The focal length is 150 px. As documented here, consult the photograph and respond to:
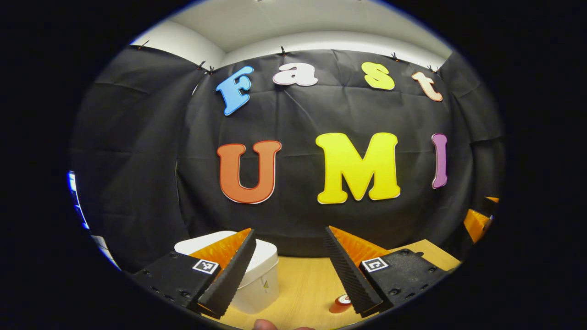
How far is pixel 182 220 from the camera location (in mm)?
572

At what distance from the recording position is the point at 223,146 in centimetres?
63.4

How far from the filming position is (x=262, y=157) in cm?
59.9

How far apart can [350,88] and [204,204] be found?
933mm

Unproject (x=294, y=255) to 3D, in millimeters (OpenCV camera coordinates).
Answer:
(8, 449, 567)

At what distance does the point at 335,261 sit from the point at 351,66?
0.877 metres

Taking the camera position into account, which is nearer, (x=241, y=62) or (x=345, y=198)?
(x=345, y=198)

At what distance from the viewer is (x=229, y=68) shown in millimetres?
679

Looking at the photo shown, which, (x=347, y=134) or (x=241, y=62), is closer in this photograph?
(x=347, y=134)

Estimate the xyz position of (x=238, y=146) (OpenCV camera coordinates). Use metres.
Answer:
(-0.241, -0.119, 0.619)

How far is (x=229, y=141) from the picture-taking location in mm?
638

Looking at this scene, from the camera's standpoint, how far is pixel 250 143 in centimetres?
61.7

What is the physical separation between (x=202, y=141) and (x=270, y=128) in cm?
36.0

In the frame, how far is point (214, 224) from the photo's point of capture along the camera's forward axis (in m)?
0.611

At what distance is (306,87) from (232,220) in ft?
2.573

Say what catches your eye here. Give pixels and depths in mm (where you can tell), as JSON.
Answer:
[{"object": "bin", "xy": [263, 270], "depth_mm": 233}, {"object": "pop can", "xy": [340, 304]}]

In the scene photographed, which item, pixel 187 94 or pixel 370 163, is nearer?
pixel 370 163

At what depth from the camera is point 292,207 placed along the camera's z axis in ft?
1.843
